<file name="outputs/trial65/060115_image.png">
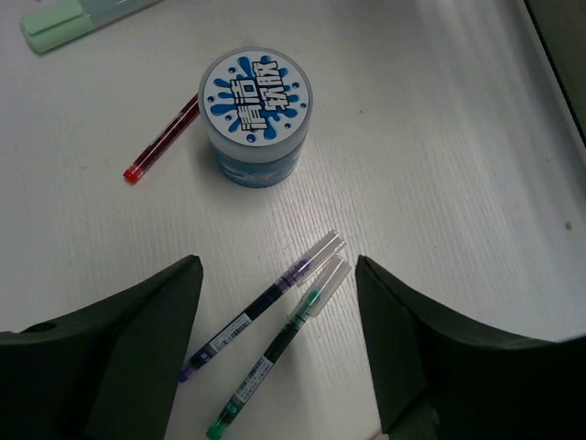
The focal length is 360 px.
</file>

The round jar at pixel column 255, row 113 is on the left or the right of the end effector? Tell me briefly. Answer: Confirmed: left.
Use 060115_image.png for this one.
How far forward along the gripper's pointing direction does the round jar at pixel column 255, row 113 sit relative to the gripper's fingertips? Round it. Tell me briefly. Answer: Around 9 centimeters to go.
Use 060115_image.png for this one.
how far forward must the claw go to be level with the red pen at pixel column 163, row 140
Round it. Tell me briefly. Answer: 12 centimeters ahead.
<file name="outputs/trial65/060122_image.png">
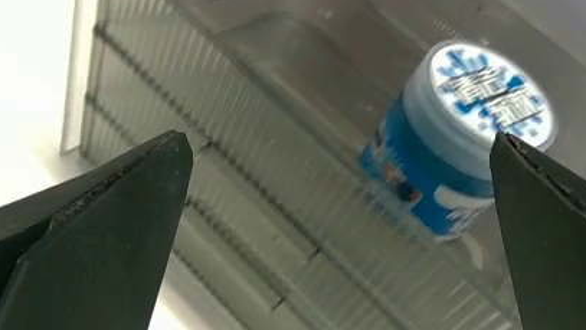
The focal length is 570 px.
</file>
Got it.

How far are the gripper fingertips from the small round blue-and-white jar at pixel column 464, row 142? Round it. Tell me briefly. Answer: 9 centimeters.
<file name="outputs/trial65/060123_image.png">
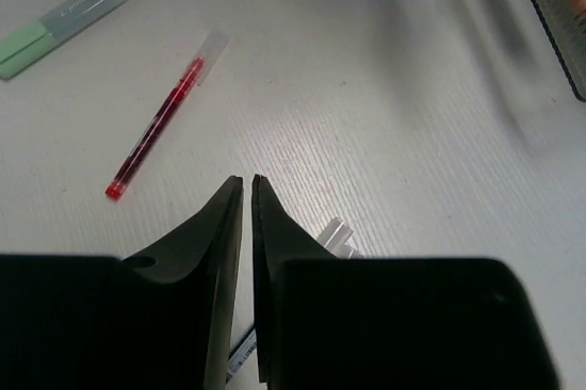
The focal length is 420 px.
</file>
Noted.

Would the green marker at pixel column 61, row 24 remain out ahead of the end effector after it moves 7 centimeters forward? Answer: yep
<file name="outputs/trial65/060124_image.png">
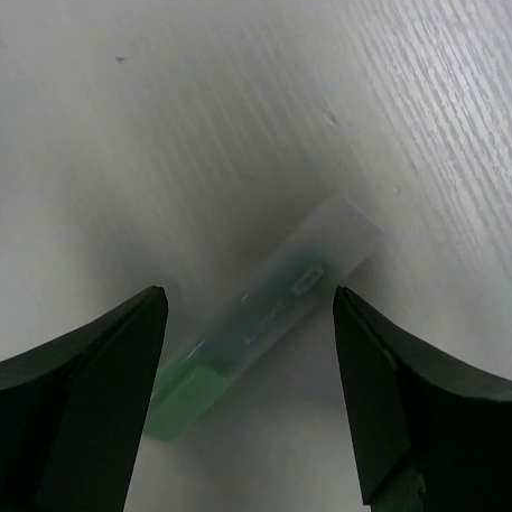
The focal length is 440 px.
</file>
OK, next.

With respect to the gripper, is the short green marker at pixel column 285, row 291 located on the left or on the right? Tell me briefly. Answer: Confirmed: right.
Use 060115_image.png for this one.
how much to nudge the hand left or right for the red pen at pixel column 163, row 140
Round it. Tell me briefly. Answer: Looks like 9 centimeters left.
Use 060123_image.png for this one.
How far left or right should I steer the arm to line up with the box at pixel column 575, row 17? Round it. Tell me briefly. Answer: It comes to 20 centimeters right.
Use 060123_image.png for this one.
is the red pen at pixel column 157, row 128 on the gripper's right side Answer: nope
